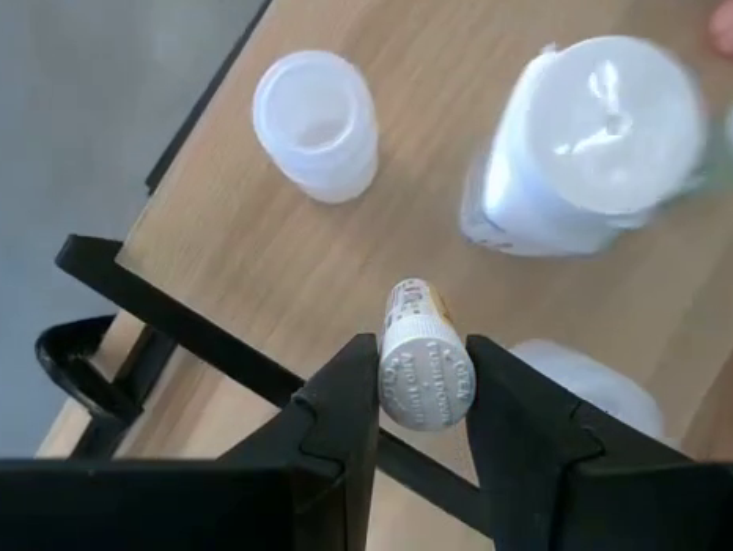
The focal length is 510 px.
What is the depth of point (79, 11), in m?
1.175
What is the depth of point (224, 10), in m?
1.161
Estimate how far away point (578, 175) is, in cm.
10.9
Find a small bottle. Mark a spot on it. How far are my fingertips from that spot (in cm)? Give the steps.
Where the fingertips would meet: pixel (429, 360), depth ≈ 11.0 cm
Small bottle: pixel (427, 364), depth ≈ 9.1 cm
Forward = object depth − fingertip depth = 9.1 − 11.0 = -1.9 cm
Right of the fingertips ≈ -0.2 cm
Down from the fingertips ≈ -0.3 cm
Distance = √(forward² + right² + down²) = √((-1.9)² + (-0.2)² + (-0.3)²) = 1.9 cm
